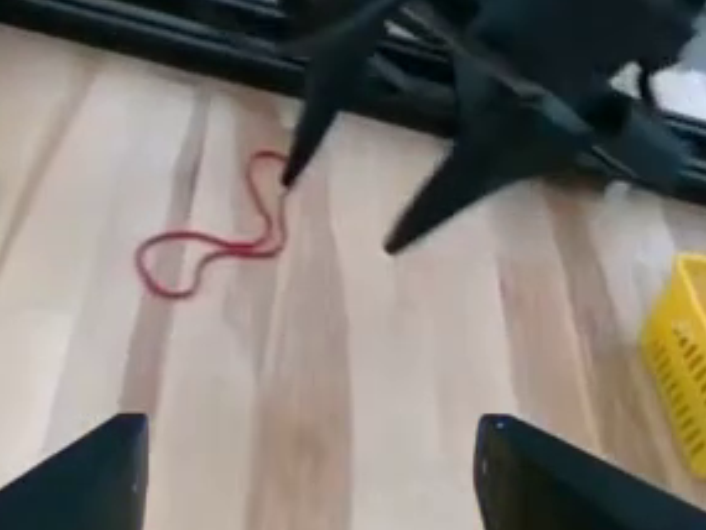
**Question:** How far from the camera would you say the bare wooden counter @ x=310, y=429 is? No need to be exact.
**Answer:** 14 inches.

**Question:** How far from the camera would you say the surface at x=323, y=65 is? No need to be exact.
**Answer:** 11 inches.

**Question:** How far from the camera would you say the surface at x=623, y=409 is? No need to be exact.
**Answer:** 17 inches.

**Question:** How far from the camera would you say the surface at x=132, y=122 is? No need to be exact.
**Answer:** 18 inches.

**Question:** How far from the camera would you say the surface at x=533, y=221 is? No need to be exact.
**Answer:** 20 inches.

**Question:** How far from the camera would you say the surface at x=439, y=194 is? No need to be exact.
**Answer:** 12 inches.

